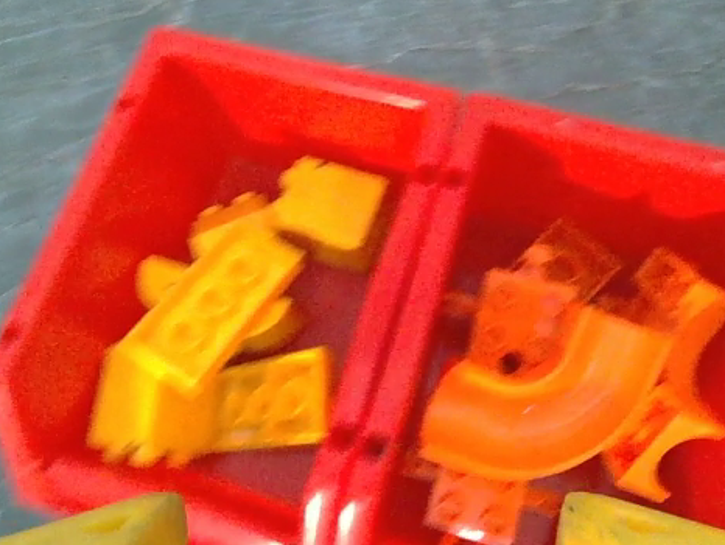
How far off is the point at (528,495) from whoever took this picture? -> Approximately 221 millimeters
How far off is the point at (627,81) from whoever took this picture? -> Approximately 298 millimeters
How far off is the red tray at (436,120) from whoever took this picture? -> Approximately 208 millimeters
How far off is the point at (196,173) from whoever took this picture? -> Approximately 265 millimeters
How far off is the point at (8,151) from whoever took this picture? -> Approximately 315 millimeters
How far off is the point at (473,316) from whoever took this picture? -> Approximately 235 millimeters
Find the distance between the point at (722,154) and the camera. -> Approximately 195 millimeters
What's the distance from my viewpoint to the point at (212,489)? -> Approximately 221 millimeters
